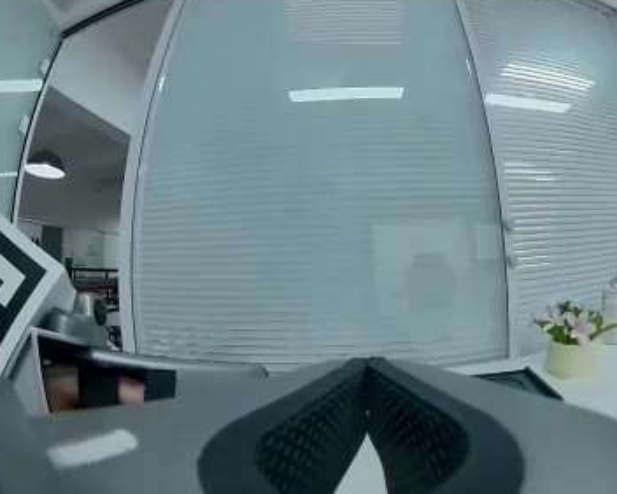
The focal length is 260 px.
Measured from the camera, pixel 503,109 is 61.4 centimetres away.
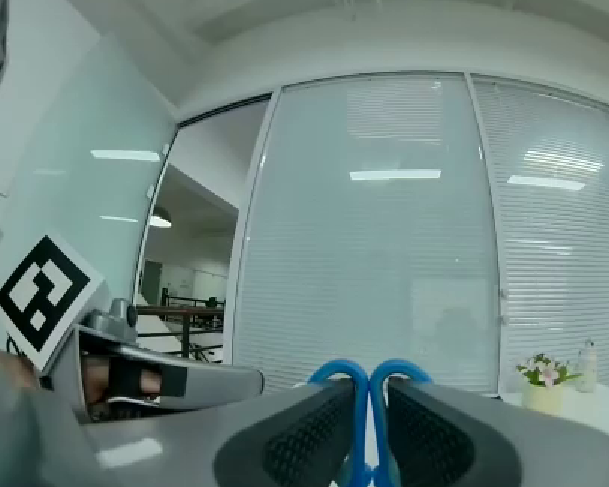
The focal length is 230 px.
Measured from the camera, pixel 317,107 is 118.4 centimetres away.
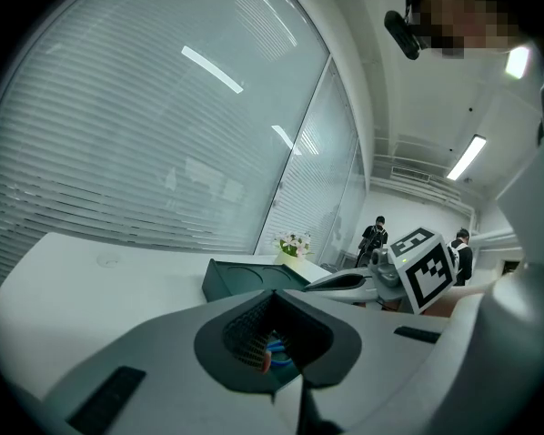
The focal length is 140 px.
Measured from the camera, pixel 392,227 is 284.2 centimetres away.
